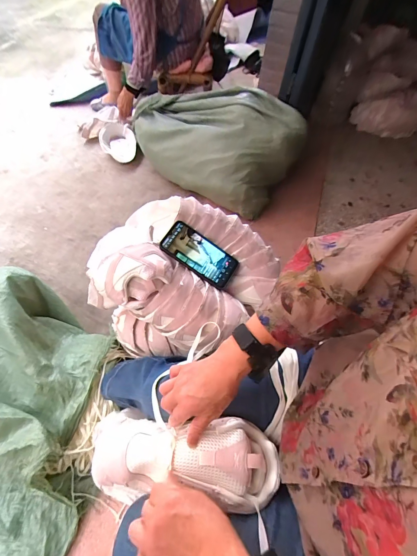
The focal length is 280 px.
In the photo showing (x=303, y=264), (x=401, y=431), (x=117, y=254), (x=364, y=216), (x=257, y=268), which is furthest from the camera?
(x=364, y=216)

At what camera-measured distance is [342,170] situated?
1.404m

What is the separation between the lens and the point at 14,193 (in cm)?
136.2

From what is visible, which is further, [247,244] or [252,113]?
[252,113]

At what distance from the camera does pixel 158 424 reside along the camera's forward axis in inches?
16.25

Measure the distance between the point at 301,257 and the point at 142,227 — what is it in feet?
1.621

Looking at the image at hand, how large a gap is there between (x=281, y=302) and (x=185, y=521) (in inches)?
9.59

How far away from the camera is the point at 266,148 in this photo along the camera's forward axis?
3.601 feet

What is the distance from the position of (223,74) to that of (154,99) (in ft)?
3.464

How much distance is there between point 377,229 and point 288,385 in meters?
0.248

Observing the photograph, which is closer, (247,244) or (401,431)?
(401,431)

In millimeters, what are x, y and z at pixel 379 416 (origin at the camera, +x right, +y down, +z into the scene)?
(144, 116, 232)

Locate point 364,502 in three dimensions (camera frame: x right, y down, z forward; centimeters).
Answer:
(13.5, 19.4, 23.9)

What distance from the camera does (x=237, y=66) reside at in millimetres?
2319

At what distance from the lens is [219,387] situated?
0.346 meters

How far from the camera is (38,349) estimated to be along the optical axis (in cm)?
72.5

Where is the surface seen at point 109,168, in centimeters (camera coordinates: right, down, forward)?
(-51.9, -57.6, 145.4)

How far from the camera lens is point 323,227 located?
1204 millimetres

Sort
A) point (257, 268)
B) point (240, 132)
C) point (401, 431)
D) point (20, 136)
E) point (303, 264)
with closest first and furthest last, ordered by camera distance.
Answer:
point (401, 431), point (303, 264), point (257, 268), point (240, 132), point (20, 136)

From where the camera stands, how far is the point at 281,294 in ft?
1.116

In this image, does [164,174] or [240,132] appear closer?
[240,132]

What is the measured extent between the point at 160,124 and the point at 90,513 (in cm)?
135.7

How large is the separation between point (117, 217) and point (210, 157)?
493mm
